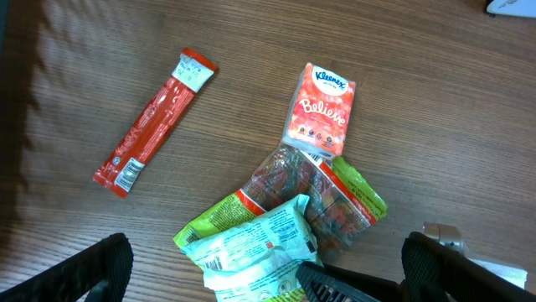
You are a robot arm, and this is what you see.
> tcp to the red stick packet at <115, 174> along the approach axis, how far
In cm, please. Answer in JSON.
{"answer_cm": 14.5}
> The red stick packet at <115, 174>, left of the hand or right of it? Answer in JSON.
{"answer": "left"}
